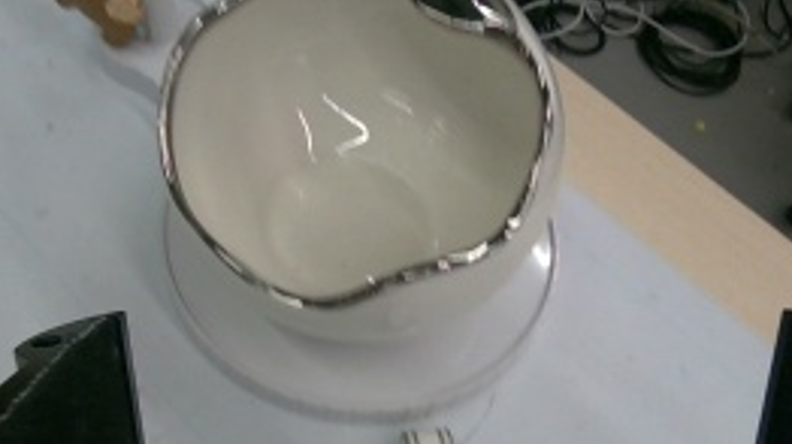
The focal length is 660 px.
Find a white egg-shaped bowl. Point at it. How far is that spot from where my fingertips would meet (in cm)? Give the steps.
Where the fingertips would meet: pixel (429, 348), depth ≈ 11.2 cm
White egg-shaped bowl: pixel (361, 125), depth ≈ 27.4 cm
Forward = object depth - fingertip depth = 27.4 - 11.2 = 16.2 cm
Right of the fingertips ≈ -1.6 cm
Down from the fingertips ≈ -8.4 cm
Total distance = sqrt(forward^2 + right^2 + down^2) = sqrt(16.2^2 + (-1.6)^2 + (-8.4)^2) = 18.3 cm
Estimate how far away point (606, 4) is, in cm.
133.5
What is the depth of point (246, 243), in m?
0.244
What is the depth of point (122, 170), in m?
0.291
